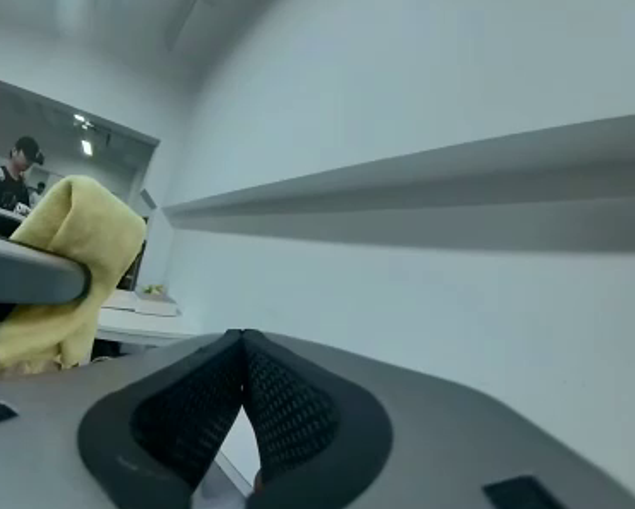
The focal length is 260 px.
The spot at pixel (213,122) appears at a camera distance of 1.44 m.
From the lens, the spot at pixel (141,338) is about 1.09 m away.
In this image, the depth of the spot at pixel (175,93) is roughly 2.02 m.
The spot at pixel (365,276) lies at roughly 0.71 m from the camera.
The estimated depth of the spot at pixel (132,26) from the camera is 1.44 m.
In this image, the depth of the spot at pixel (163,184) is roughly 2.08 m.
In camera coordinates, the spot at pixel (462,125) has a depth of 0.42 m.
